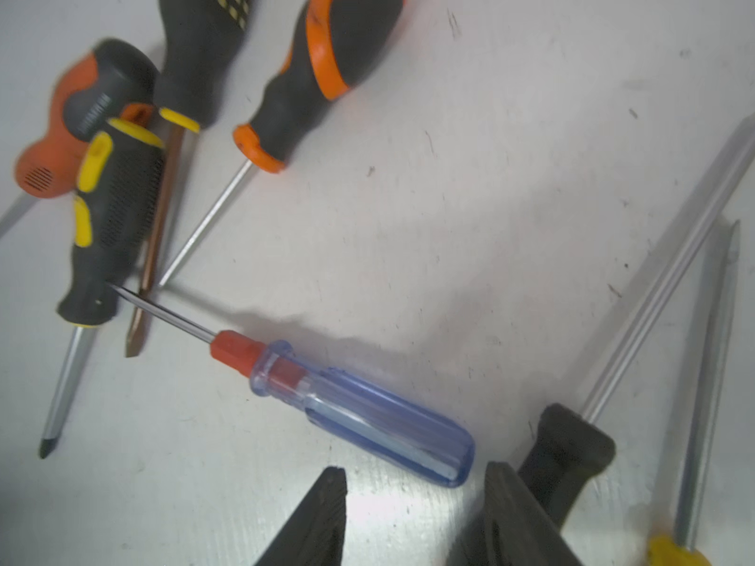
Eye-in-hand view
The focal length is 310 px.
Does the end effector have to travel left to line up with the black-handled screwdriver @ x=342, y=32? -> yep
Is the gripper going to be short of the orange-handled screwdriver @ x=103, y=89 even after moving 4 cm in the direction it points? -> yep
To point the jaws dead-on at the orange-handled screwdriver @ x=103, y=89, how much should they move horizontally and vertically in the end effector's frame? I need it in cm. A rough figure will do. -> left by 11 cm, up by 10 cm
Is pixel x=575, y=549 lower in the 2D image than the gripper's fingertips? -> yep
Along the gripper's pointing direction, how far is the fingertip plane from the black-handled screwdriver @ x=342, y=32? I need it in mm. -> 59 mm
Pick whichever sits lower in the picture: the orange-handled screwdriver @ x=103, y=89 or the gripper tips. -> the gripper tips
